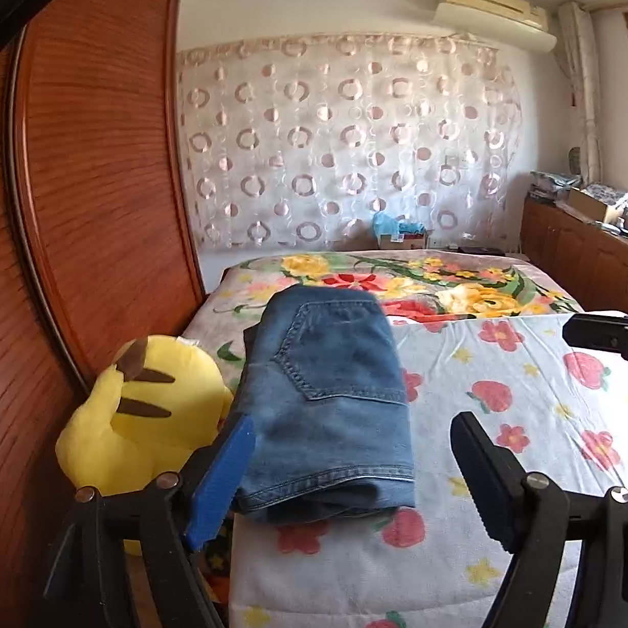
- Determine the physical width of the jeans near [321, 390].
(A) 4 inches
(B) 1 inch
(C) 6 inches
(D) 2 inches
- (C) 6 inches
- Tell which is farther away: the yellow plush toy near [162, 401] or the jeans near [321, 390].
(A) the jeans
(B) the yellow plush toy
- (B) the yellow plush toy
- dist the yellow plush toy near [162, 401] to the jeans near [321, 390]?
(A) 12 inches
(B) 17 inches
- (A) 12 inches
